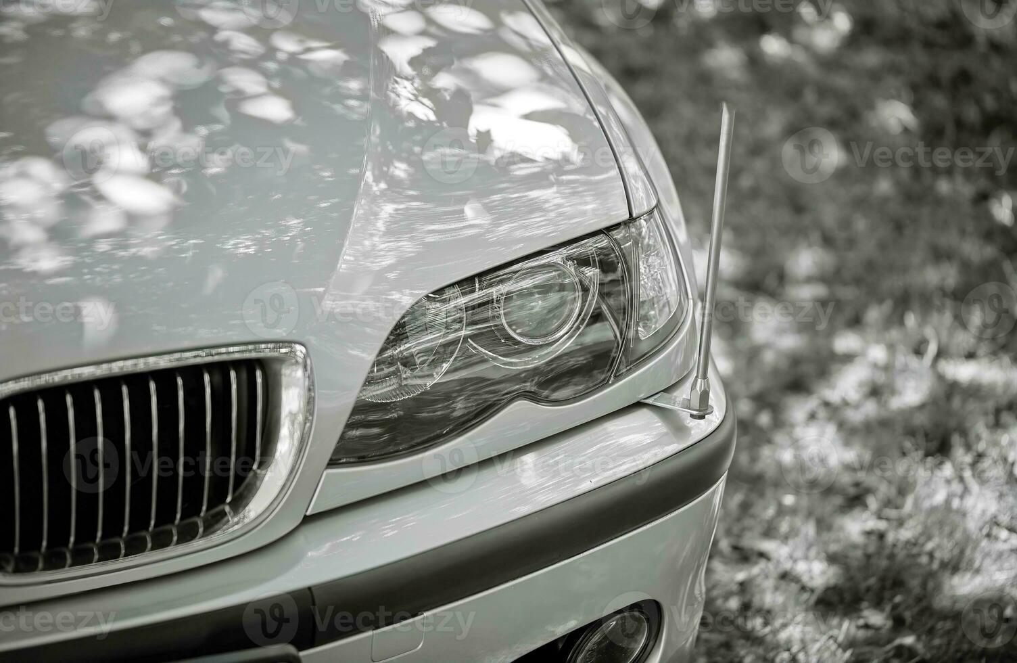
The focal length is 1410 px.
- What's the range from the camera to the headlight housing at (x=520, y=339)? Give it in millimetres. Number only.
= 1337
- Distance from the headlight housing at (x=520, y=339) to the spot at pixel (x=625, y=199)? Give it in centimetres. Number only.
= 17.7
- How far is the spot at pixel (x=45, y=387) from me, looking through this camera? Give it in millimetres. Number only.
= 1169
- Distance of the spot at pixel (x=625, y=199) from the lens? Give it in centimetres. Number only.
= 138.1
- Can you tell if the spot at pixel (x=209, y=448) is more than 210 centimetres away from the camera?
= no
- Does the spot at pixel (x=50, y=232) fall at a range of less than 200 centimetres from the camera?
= yes
